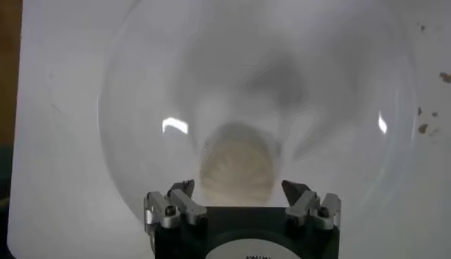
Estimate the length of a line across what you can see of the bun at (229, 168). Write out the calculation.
Real span ≈ 8.0 cm
Edges: (201, 168), (273, 168)
Span in the image = 273 − 201 = 72 px
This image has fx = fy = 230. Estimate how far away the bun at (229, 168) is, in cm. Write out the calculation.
Distance from the camera = focal length × real span / span in the image = 230 × 8.0 / 72 = 25.6 cm
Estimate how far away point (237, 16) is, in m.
0.22
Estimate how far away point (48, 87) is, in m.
0.25
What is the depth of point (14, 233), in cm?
28.9
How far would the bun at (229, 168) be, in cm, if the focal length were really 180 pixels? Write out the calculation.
Distance from the camera = focal length × real span / span in the image = 180 × 8.0 / 72 = 20.0 cm
